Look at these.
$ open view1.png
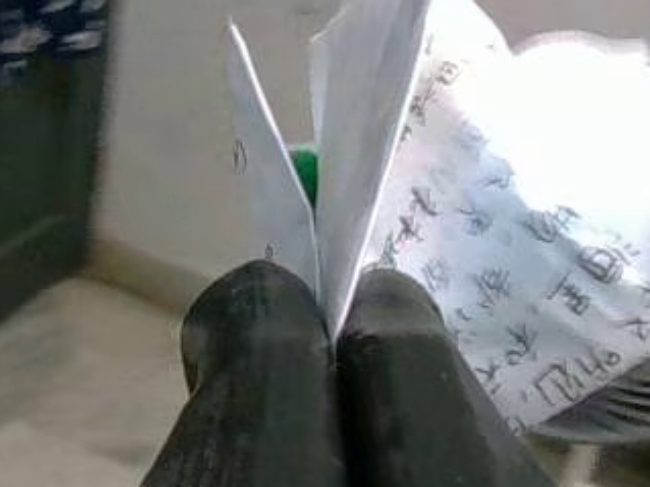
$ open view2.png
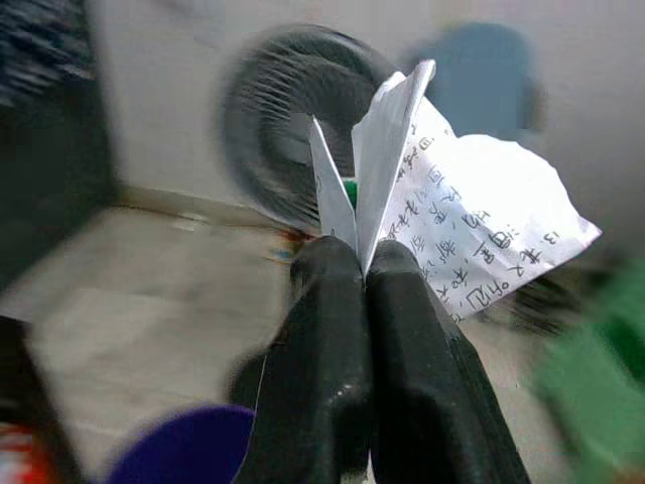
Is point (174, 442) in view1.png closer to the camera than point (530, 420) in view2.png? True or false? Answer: True.
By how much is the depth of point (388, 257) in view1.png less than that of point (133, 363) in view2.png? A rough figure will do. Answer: 868 millimetres.
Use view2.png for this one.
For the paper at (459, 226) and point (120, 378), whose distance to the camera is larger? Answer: Point (120, 378).
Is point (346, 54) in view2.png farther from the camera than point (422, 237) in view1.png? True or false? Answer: True.
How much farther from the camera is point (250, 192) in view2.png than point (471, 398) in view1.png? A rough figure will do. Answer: 519 millimetres.
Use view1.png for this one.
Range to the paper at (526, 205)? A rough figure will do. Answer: 116 millimetres.
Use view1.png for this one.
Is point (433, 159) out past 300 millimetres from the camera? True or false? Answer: False.
